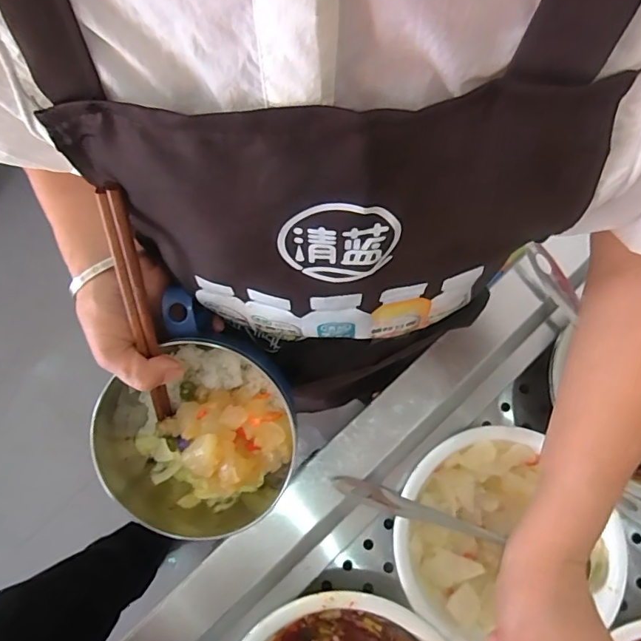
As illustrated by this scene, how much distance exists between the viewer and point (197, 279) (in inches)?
11.63

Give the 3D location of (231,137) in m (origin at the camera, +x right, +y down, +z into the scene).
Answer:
(-0.036, -0.072, 0.187)

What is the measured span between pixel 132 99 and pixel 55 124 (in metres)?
0.042

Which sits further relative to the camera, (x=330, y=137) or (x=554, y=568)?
(x=554, y=568)

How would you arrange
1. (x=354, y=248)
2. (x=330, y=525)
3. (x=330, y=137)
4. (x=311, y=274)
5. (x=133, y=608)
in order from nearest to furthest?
(x=330, y=137), (x=354, y=248), (x=311, y=274), (x=330, y=525), (x=133, y=608)

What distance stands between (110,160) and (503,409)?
0.511 metres

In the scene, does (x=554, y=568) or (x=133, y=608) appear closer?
(x=554, y=568)

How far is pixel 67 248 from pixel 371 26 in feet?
0.836

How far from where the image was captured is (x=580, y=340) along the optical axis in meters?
0.352

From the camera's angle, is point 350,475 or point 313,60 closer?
point 313,60

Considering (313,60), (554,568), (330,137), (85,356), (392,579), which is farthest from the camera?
(85,356)

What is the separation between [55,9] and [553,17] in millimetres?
172

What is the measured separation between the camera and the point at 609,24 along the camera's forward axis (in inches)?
6.08

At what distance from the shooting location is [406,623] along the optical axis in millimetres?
464

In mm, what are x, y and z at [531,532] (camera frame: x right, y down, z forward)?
(140, 142, 334)

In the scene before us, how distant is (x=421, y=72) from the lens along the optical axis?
0.576 feet

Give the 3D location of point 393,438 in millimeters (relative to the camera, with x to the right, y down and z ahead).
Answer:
(74, 123, 507)

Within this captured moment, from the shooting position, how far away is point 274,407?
0.383m

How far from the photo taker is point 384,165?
0.190m

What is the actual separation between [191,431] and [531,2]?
0.316 m

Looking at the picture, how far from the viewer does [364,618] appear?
49.1cm

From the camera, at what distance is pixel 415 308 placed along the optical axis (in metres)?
0.308

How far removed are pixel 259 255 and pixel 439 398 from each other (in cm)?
34.1
